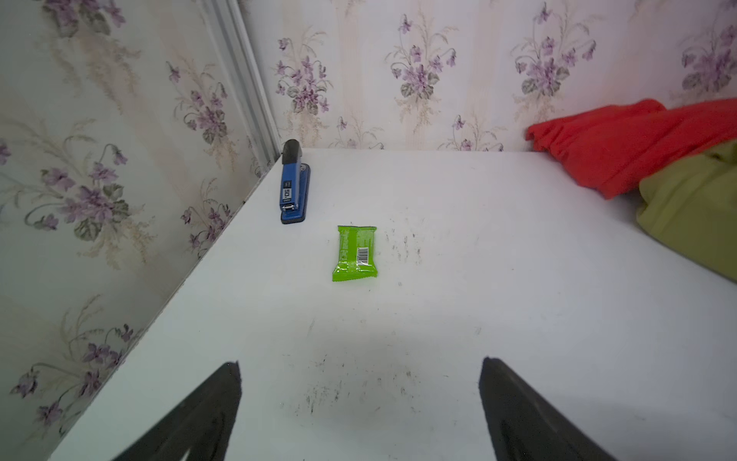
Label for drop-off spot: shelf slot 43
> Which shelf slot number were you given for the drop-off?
Slot 43
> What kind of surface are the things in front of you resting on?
They are resting on a white tabletop.
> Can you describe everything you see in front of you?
I see a white table with a blue and black stapler near the far left corner and a small bright green packet with a barcode in front of it. Red fabric and olive green fabric lie at the right side. Behind the table are walls with purple floral wallpaper, and two dark gripper fingers show at the bottom.
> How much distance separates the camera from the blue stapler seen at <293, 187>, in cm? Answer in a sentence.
The range from the camera to the blue stapler seen at <293, 187> is 39.2 cm.
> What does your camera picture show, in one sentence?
It shows a stapler, a small green packet and some red and olive fabric on a white table against floral wallpaper, with my gripper fingers in the foreground.
